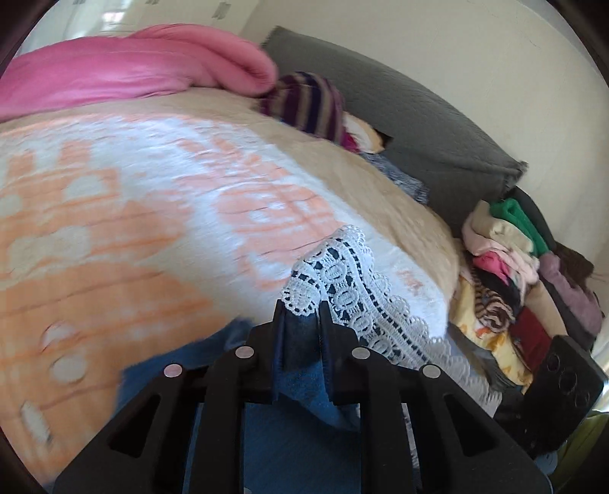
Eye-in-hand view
(1) Tell me if the orange-and-white patterned blanket at <151, 189> is beyond 12 centimetres from the camera.
[A] Yes
[B] No
Solution: A
(2) Of the grey cushion at <419, 125> and the striped garment at <304, 103>, which lies nearer to the camera?
[A] the grey cushion
[B] the striped garment
Solution: B
(3) Which is nearer to us in this shot, the point at <410, 389> or the point at <332, 51>?
[A] the point at <410, 389>
[B] the point at <332, 51>
Solution: A
(4) The point at <228, 342> — depth?
[A] 9.0 centimetres
[B] 14.9 centimetres
[C] 5.4 centimetres
[D] 3.3 centimetres
Solution: B
(5) how far away is the point at <193, 377> from the camera in this shot
[A] 6.5 centimetres
[B] 4.0 centimetres
Solution: A
(6) Measure the grey cushion at <419, 125> to the point at <179, 91>, straight line.
[A] 83.9 centimetres
[B] 120.5 centimetres
Solution: B
(7) Guess how far the point at <337, 214> is from the lens.
[A] 84.5 centimetres
[B] 41.6 centimetres
[C] 20.5 centimetres
[D] 10.1 centimetres
Solution: B
